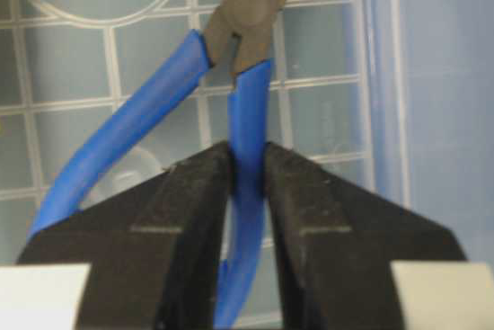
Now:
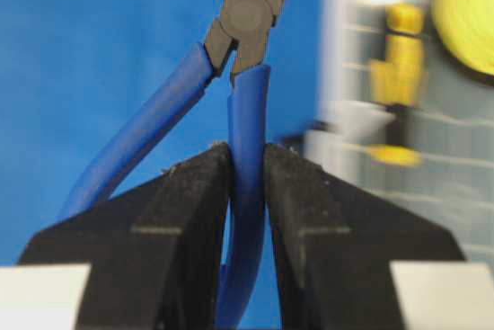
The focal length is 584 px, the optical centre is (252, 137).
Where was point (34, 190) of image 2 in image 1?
out of view
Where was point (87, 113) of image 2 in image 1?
out of view
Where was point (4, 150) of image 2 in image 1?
out of view
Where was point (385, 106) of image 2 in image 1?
out of view
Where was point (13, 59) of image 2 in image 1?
out of view
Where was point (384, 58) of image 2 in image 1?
out of view
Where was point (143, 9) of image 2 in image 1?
out of view
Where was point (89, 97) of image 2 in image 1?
out of view
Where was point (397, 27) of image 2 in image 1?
out of view
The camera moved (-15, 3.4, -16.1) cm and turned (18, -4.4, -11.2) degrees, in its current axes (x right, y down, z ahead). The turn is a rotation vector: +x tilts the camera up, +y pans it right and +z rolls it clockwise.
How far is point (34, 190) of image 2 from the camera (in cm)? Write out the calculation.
Match in image 1: out of view, so can't triangulate
Depth by eye ≈ 32.4 cm
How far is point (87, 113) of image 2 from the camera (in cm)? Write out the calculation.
Match in image 1: out of view, so can't triangulate
Depth by eye ≈ 33.5 cm
